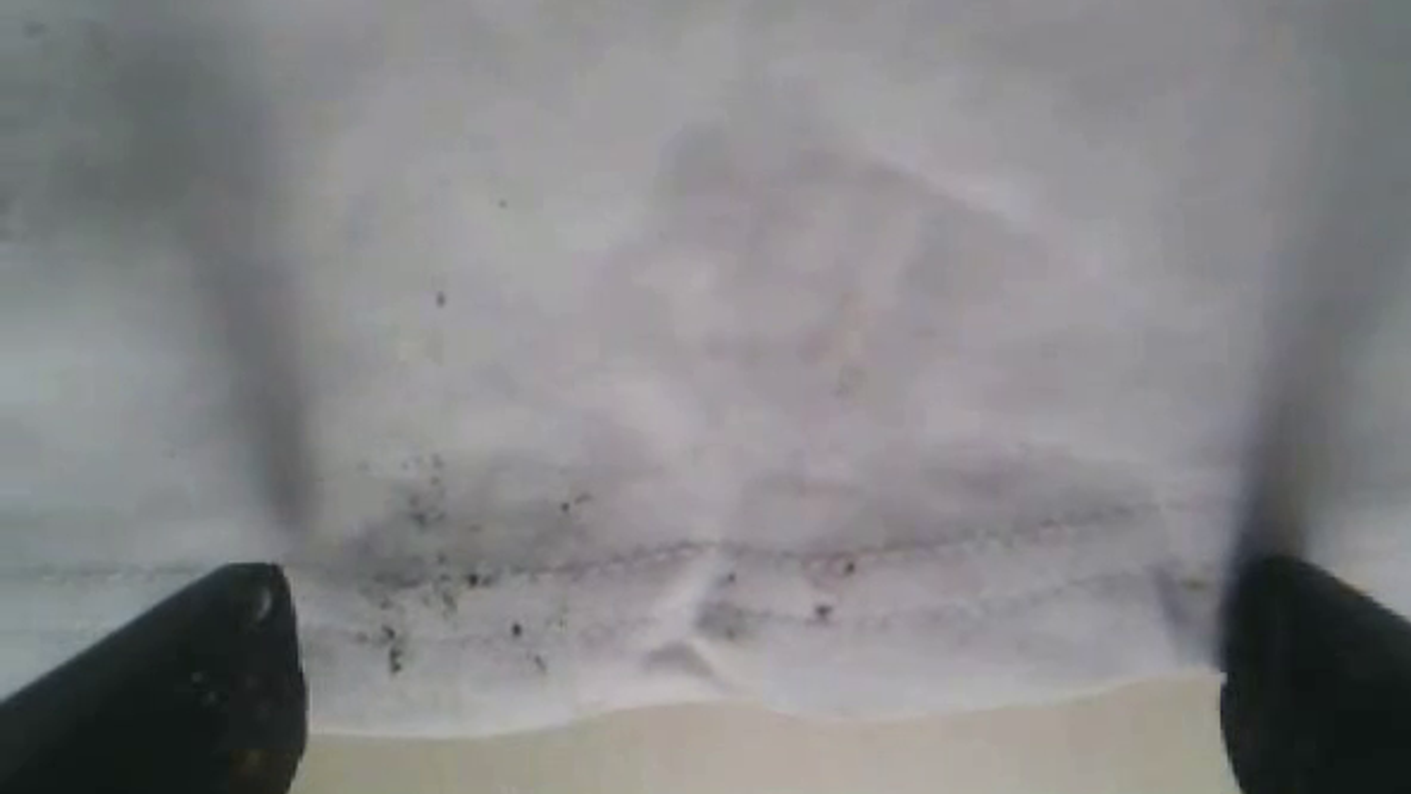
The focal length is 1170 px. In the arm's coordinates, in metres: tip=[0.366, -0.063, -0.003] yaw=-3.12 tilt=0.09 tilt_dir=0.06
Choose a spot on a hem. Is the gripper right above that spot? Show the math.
Hem: pixel (763, 606)
Going straight down, the gripper lands at: (780, 600)
Error right in the image ≈ -0.001 m
Error up in the image ≈ -0.001 m
Image right, in the arm's axes = (cos(yaw), sin(yaw)) = (cos(-3.12), sin(-3.12)) = (-1.000, -0.022)
Image up, in the arm's axes = (-sin(yaw), cos(yaw)) = (0.022, -1.000)
Move = error right × image right + error up × image up = -0.001 × (-1.000, -0.022) + (-0.001) × (0.022, -1.000) = (0.001, 0.001) m
New position = tip + move = (0.366, -0.063) + (0.001, 0.001) = (0.367, -0.062) m
Length of the move = √(0.001² + 0.001²) = 0.001 m
Lined up (within 0.02 m)? 0.001 < 0.02, so yes
